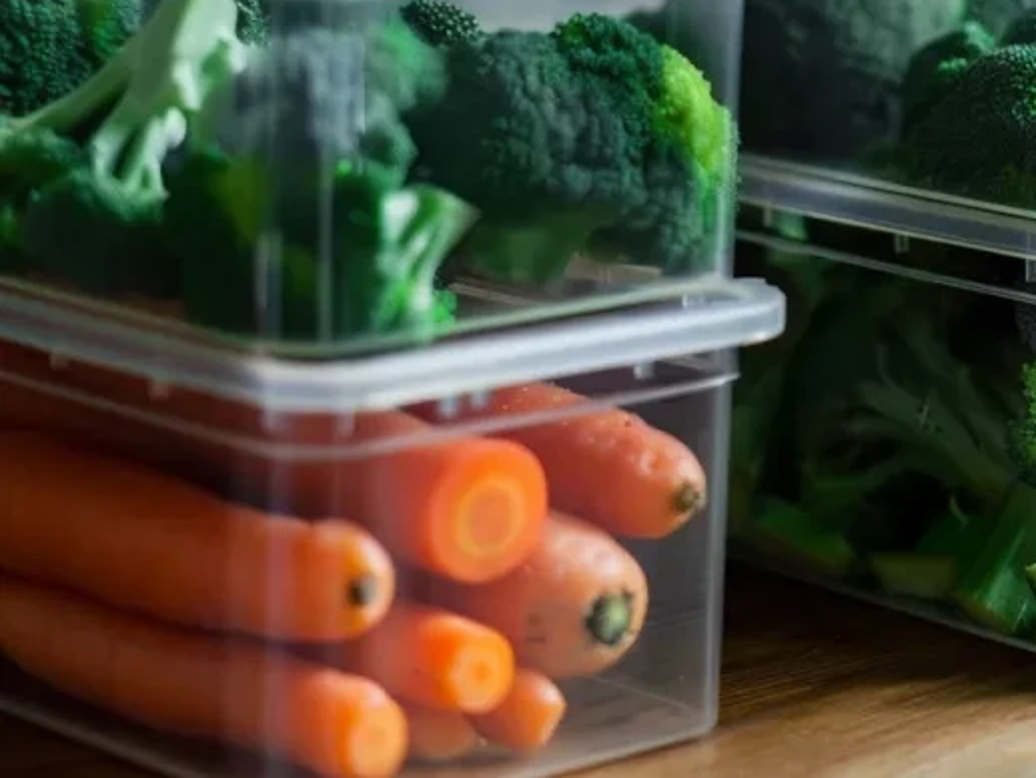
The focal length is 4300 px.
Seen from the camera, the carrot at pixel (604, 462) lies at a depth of eighty-six centimetres.
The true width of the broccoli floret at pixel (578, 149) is six centimetres.
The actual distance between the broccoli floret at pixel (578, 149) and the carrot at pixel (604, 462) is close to six centimetres.
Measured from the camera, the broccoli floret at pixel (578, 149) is eighty-five centimetres away.
